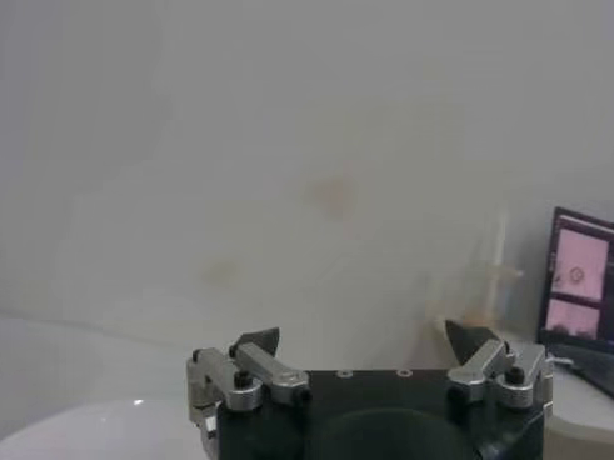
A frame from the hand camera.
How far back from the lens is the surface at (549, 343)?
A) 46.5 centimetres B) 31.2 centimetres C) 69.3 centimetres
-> C
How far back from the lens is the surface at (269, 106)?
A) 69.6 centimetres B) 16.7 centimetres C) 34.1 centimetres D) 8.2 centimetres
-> A
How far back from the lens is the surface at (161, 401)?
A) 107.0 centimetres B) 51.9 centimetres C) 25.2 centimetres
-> B
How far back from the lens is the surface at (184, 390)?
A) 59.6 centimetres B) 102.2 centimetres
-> A
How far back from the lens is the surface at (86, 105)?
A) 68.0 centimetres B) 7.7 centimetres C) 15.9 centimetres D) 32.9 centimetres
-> A
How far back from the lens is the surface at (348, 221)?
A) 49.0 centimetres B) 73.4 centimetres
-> B
